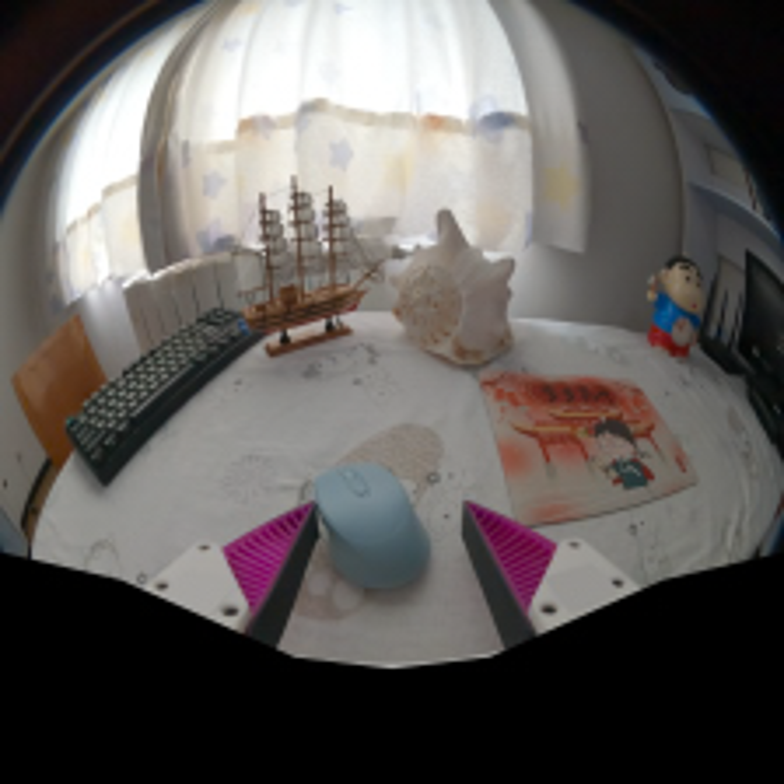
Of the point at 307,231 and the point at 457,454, the point at 457,454 is lower.
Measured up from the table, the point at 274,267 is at 0.120 m.
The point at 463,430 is 0.000 m above the table.
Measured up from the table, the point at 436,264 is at 0.110 m.
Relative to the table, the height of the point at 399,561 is 0.041 m.
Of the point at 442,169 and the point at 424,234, the point at 424,234 is lower.
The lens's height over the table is 0.195 m.
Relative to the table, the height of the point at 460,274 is 0.105 m.
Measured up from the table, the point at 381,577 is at 0.032 m.
